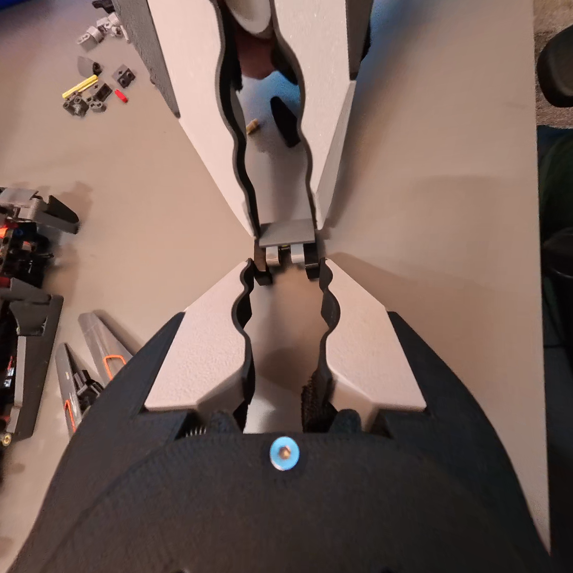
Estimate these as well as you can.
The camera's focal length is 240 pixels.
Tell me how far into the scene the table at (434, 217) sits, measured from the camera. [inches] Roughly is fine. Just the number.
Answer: 6
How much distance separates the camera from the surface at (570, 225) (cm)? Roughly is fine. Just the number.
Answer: 13
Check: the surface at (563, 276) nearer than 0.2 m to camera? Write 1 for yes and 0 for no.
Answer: 1
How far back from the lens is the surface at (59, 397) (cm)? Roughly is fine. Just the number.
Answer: 17
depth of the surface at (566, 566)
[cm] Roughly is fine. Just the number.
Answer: 12
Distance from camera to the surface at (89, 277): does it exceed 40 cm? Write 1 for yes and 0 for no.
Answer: 0
